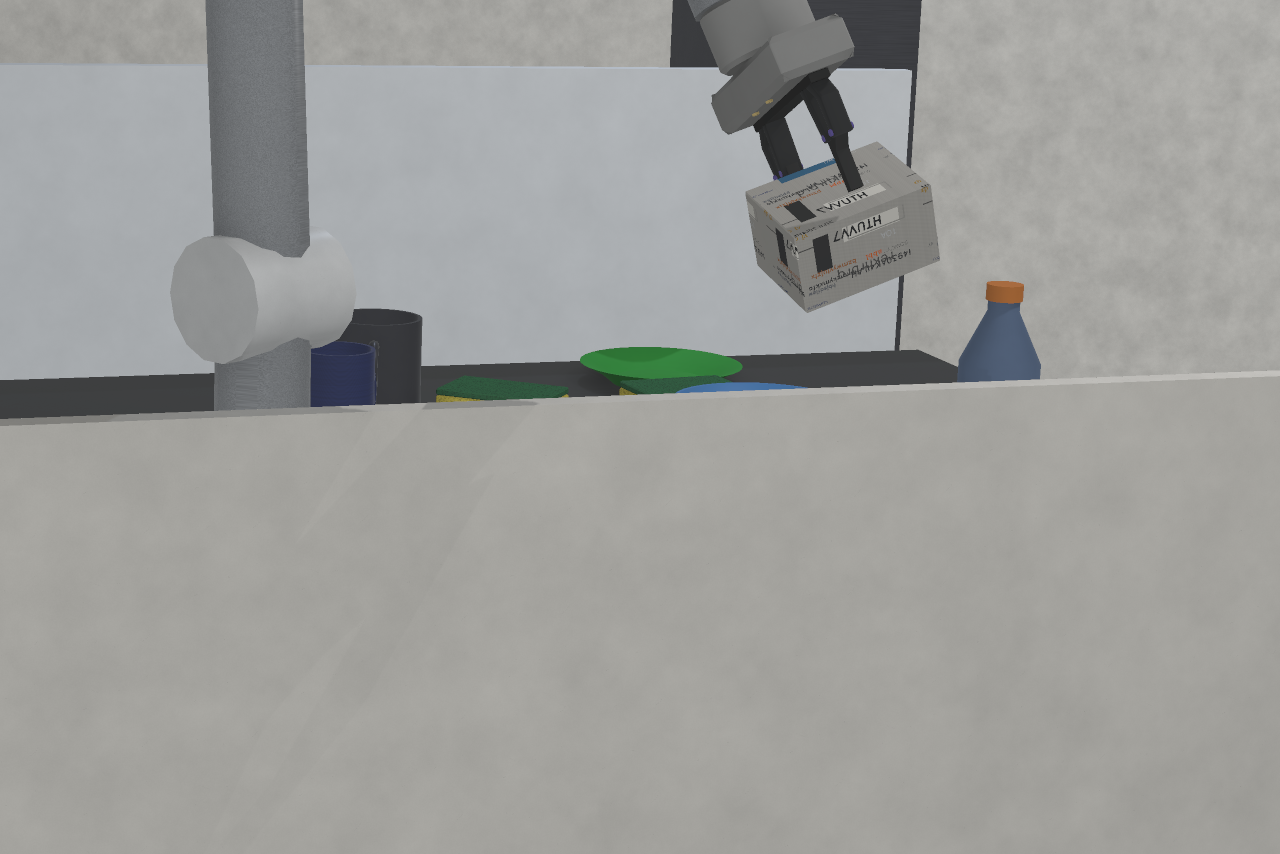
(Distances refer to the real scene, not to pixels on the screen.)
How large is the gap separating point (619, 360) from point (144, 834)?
1124 millimetres

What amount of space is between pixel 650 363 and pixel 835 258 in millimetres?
1132

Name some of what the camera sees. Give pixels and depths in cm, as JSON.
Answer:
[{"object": "box", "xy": [843, 228], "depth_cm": 175.5}]

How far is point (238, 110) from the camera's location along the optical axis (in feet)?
6.835

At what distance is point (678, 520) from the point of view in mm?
1944

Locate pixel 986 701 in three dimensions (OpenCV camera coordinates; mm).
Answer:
(258, 204, 2068)

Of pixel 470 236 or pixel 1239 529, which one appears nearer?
pixel 1239 529

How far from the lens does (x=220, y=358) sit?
2109 millimetres

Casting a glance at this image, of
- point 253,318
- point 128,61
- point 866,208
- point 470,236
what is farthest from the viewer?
point 128,61

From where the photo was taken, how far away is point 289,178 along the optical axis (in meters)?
2.103

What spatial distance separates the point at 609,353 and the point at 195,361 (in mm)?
427

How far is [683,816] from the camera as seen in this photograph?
1.997 meters

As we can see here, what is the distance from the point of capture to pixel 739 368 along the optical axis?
2.822 metres

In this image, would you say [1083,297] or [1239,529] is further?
[1083,297]

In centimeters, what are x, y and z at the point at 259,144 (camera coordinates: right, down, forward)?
(-28.6, -21.2, 208.7)

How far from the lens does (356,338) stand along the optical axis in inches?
99.90

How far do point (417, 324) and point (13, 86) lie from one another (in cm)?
51.1

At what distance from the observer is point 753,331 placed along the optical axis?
3.086 metres
